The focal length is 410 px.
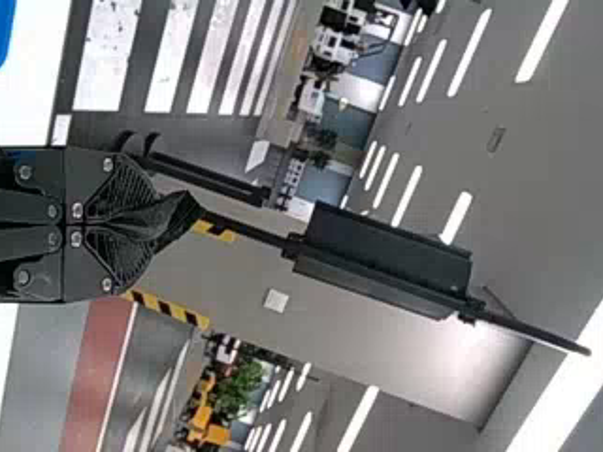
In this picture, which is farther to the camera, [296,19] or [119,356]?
[296,19]

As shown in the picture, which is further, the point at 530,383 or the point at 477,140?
the point at 477,140

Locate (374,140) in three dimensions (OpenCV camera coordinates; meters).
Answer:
(1.929, -2.304, 10.998)

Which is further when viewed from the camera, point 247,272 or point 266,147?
point 266,147

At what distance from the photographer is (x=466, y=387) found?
2.467 m

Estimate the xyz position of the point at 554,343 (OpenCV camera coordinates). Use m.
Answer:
(0.979, 0.456, 1.609)

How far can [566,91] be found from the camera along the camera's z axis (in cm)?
302.8

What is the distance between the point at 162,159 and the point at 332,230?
141.7 cm

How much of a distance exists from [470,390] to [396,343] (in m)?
0.531

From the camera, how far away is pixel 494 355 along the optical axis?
7.913 feet

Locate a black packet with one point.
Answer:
(176,215)

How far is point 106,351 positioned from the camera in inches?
129.54

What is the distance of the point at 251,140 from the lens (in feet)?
19.627

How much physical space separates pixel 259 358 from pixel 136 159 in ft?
23.483

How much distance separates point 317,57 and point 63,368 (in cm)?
740.8

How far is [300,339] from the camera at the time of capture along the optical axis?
248.5 cm

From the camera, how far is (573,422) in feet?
6.318

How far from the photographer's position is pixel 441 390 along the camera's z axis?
2.485 metres
